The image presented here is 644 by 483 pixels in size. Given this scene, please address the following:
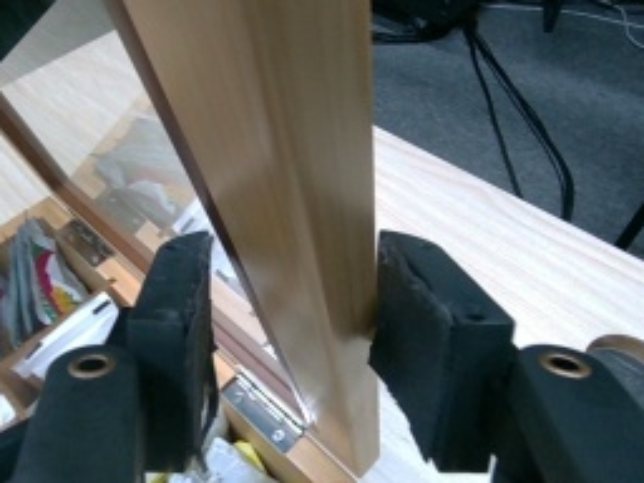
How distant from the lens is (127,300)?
25.9 cm

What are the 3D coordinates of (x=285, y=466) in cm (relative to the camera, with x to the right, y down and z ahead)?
(-1.5, 9.2, 22.4)

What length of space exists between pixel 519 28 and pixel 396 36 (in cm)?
38.8

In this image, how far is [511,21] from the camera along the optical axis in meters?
1.79

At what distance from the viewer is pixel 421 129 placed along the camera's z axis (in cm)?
145.2

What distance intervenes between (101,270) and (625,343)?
306mm

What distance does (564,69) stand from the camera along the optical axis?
5.352ft

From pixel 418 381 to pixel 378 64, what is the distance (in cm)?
164.5

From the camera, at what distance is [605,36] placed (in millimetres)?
1747

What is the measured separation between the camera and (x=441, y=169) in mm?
438

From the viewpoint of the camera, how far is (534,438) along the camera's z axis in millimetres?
66

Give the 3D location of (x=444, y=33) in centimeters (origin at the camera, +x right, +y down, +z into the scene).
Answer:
(36.3, -63.0, 171.8)

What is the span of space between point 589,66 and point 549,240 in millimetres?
1466

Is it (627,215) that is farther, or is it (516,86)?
(516,86)

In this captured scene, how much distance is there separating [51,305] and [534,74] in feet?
5.31

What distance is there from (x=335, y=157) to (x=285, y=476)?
194 millimetres

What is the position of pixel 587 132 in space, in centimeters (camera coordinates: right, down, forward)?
(65.1, -27.3, 145.9)

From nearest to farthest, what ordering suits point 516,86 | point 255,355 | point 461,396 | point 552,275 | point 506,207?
point 461,396 → point 255,355 → point 552,275 → point 506,207 → point 516,86

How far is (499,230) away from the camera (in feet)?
1.31

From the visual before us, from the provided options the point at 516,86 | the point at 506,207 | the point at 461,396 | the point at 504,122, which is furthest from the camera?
the point at 516,86

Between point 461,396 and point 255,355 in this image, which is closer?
point 461,396

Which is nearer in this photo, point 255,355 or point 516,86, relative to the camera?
point 255,355

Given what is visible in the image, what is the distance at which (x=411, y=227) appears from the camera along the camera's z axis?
398 millimetres
